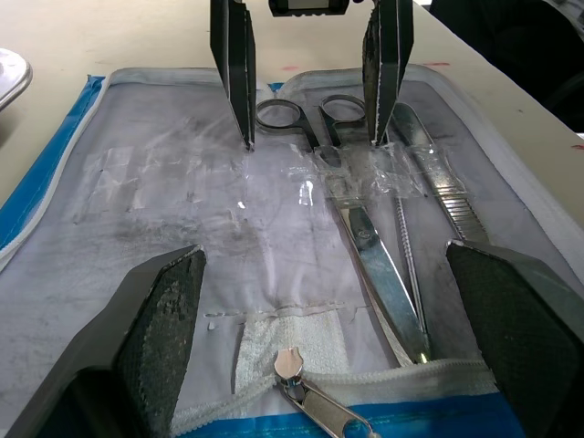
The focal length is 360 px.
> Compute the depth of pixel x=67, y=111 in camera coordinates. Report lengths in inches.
6.9
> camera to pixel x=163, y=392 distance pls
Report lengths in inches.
2.6
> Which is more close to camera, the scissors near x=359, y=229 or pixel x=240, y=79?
scissors near x=359, y=229
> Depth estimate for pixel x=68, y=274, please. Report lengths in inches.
3.8
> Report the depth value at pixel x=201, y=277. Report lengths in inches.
3.8
